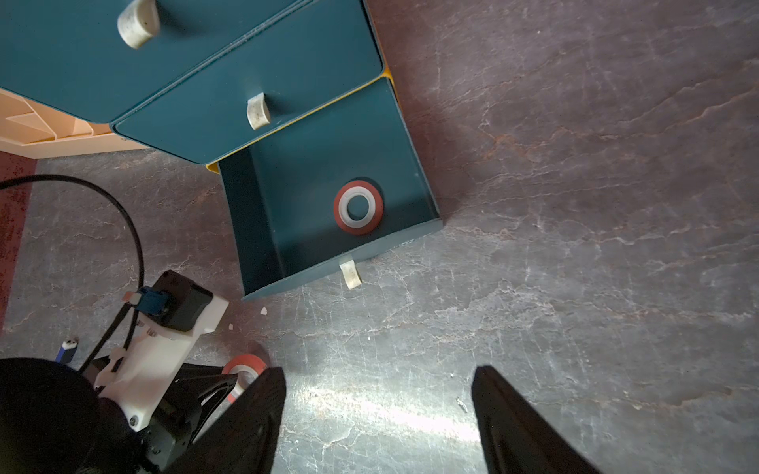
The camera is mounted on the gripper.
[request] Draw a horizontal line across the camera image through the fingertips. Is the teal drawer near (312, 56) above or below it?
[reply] above
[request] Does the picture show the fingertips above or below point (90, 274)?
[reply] below
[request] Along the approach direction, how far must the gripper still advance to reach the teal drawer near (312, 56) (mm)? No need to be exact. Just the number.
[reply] 142
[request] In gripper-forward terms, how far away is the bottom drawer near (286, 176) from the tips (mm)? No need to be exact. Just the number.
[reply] 241
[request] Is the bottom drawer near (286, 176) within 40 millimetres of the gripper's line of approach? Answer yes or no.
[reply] no
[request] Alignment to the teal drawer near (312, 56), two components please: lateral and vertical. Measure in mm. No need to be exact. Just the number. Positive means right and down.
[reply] [-43, -106]
